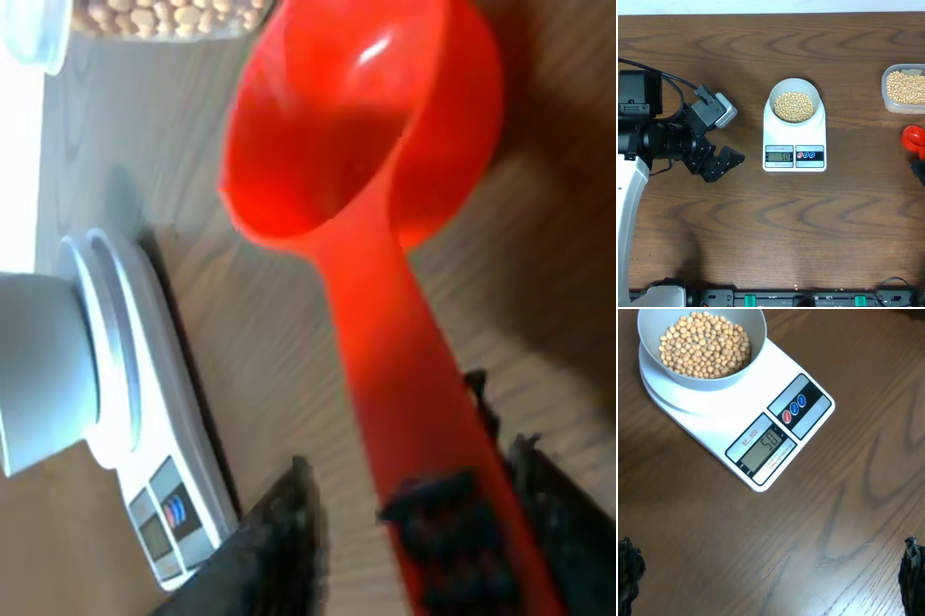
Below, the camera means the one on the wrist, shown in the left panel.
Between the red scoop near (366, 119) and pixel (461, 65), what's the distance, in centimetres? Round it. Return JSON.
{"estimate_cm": 4}
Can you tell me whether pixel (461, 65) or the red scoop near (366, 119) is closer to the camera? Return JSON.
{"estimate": "pixel (461, 65)"}
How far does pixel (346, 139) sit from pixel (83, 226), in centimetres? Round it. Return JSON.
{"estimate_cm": 41}
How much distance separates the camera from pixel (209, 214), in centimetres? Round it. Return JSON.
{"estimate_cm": 26}
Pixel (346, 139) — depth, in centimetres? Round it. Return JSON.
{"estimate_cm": 13}
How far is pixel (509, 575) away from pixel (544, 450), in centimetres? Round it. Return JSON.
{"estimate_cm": 6}
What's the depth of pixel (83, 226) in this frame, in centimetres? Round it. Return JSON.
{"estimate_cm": 50}
